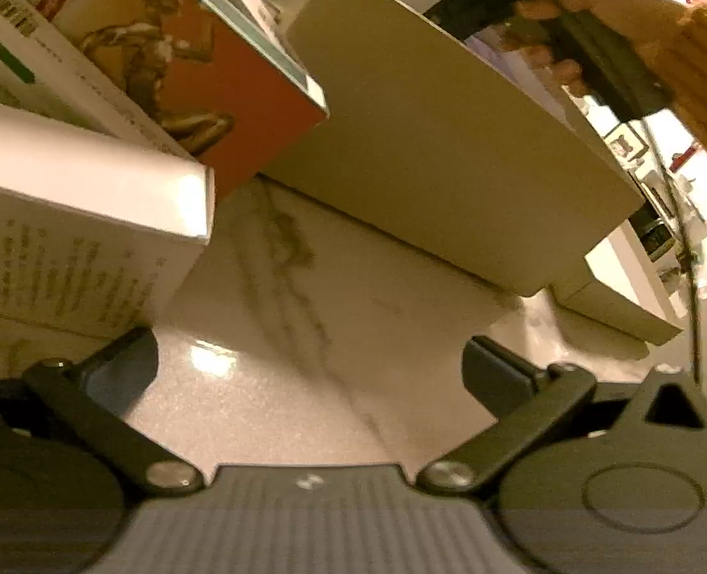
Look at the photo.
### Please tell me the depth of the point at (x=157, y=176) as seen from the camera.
11.6 cm

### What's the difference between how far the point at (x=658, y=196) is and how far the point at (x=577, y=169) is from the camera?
165.4 cm

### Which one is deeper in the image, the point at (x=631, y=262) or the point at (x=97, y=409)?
the point at (x=631, y=262)

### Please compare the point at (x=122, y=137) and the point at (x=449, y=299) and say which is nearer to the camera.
the point at (x=122, y=137)

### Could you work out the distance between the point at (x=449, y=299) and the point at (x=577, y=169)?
11.1 cm

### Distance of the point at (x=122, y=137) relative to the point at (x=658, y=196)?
237.7 cm

